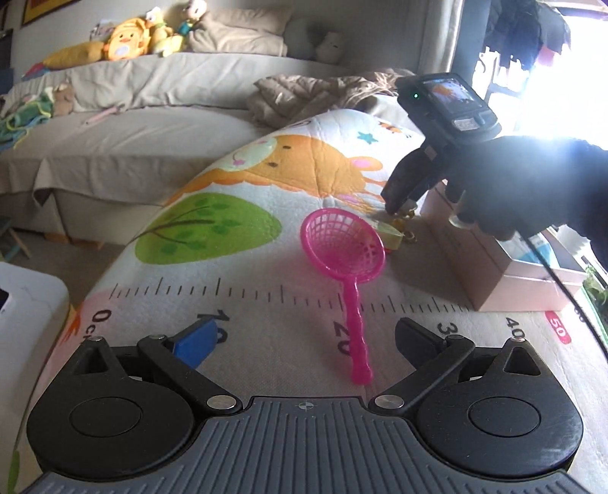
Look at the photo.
What's the depth to the surface at [80, 271]? Use inches.
31.2 inches
What's the depth to the surface at [169, 360]? Use inches.
3.1 inches
What's the depth to the surface at [377, 288]? Use inches.
10.3 inches
What's the depth to the surface at [399, 285]? Use inches.
10.7 inches
What's the depth to the surface at [175, 112]? Use inches.
39.0 inches
